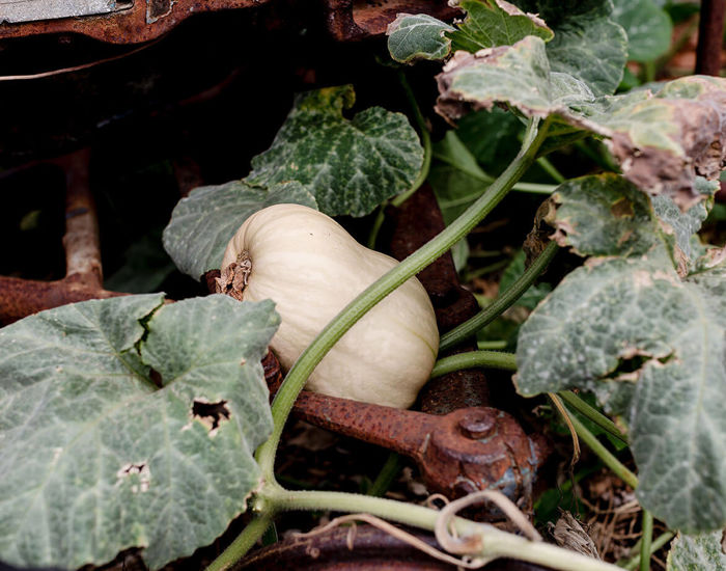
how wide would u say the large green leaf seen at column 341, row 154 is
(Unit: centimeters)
Probably around 14.8 centimeters.

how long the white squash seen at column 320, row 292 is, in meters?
It's 0.188 meters long.

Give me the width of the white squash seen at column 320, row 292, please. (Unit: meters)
Around 0.116 meters across.

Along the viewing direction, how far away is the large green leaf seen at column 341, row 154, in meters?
I'd estimate 0.962 meters.

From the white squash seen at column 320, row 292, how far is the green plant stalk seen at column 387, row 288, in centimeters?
My estimate is 6.9 centimeters.

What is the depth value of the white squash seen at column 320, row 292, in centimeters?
83.0 centimeters.

